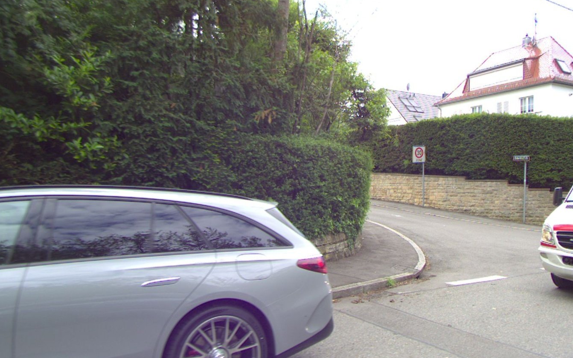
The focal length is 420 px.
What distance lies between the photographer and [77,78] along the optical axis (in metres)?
5.74

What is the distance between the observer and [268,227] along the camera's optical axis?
3.34 m

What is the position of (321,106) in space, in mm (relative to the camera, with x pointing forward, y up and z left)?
(9684, 1587, -811)

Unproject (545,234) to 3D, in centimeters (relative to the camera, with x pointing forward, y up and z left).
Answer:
(679, -87, -426)

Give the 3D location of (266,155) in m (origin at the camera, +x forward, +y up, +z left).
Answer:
(7.03, 0.37, 0.32)

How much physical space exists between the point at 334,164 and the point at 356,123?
2286 mm

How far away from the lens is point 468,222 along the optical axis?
53.4 ft

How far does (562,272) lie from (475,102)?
104ft

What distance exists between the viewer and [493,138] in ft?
61.8

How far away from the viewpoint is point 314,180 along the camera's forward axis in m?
7.84

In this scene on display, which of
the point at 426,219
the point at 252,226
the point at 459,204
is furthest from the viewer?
the point at 459,204

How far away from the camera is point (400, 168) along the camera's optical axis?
79.7 feet

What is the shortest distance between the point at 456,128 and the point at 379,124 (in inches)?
449

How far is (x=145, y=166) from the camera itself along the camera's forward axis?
6123 millimetres

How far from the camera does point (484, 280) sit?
7347mm

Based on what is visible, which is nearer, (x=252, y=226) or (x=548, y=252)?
(x=252, y=226)

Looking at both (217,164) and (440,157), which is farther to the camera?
(440,157)

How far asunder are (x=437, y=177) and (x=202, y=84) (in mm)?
17582

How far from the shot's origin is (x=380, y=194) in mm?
24901

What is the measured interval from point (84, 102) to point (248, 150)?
2.70 m

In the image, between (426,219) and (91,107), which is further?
(426,219)

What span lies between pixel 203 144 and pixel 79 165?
1868 mm

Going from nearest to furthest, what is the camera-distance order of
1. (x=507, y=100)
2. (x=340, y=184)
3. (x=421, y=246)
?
(x=340, y=184), (x=421, y=246), (x=507, y=100)
